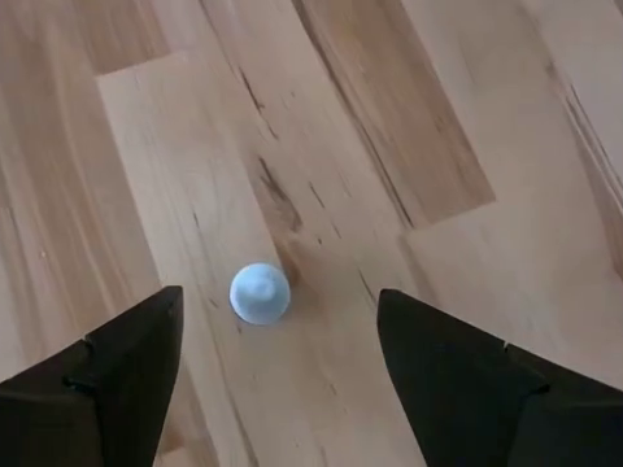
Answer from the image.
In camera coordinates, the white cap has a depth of 11.3 centimetres.
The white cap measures 1.7 centimetres across.
